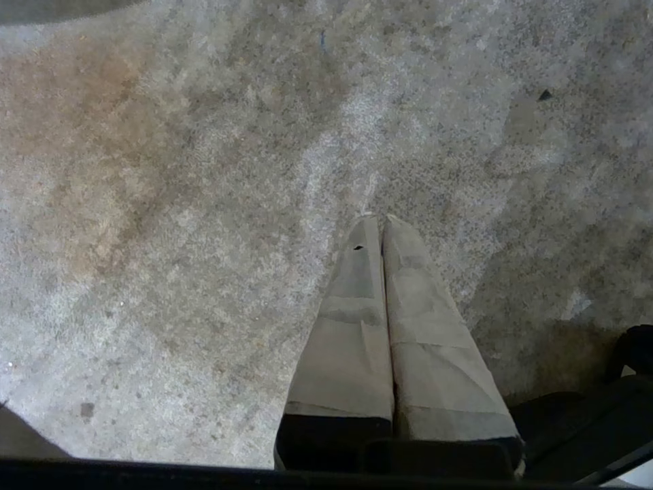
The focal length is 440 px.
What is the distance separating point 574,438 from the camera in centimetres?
32.3

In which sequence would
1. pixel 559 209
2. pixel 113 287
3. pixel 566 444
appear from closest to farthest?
1. pixel 566 444
2. pixel 559 209
3. pixel 113 287

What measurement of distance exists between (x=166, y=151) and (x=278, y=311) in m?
0.228

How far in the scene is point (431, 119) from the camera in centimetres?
49.0

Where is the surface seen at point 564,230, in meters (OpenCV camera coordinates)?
(0.273, -0.017, 0.497)

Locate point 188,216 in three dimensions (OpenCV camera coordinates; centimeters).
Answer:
(-16.4, -3.3, 52.6)

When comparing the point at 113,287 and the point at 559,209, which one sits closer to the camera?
the point at 559,209

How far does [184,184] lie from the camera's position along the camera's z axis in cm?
52.0

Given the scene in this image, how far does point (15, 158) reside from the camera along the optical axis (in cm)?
53.2

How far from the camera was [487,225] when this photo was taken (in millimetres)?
503

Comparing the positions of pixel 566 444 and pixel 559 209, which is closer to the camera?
pixel 566 444

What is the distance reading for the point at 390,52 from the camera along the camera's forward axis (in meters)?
0.482

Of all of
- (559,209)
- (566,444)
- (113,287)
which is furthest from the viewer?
(113,287)

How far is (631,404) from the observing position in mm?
312

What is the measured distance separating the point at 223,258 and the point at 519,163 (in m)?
0.359

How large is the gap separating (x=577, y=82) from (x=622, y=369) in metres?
0.324

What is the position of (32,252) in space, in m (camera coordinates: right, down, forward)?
(-0.362, 0.010, 0.549)

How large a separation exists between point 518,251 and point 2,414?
0.692 metres

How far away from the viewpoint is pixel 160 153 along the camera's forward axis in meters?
0.517

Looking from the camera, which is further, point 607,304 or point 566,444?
point 607,304

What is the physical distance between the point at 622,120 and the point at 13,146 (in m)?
0.698

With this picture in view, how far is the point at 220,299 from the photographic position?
0.539 meters

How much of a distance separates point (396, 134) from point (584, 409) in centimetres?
32.3
